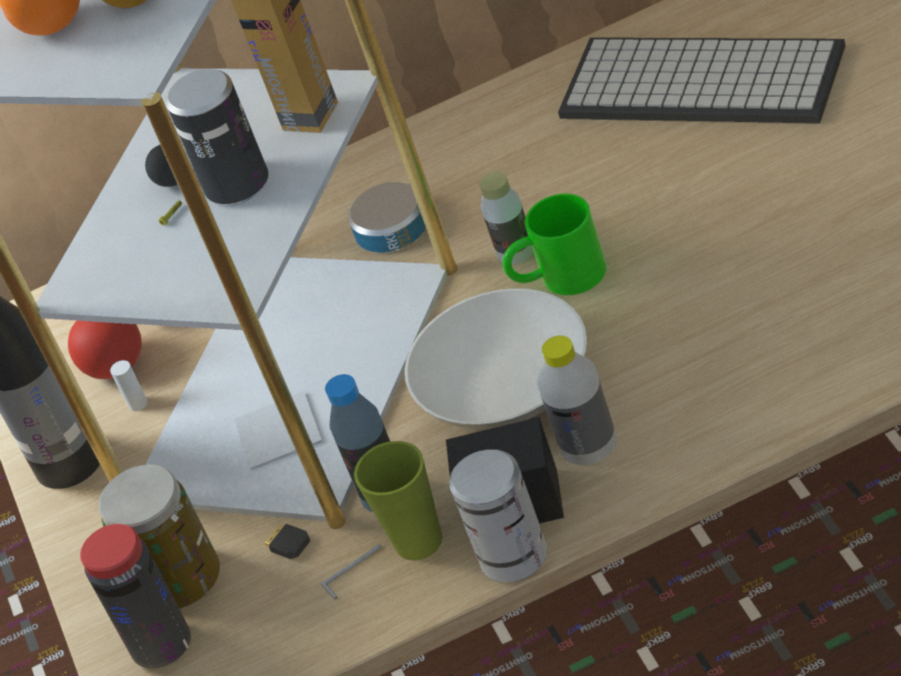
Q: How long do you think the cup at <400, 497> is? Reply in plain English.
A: My estimate is 0.12 m.
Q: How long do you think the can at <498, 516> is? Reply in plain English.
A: My estimate is 0.13 m.
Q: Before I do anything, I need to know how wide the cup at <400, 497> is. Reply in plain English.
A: My estimate is 0.06 m.
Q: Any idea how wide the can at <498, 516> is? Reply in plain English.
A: That'd be about 0.06 m.
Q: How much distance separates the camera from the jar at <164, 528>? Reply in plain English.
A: The depth is 2.37 m.
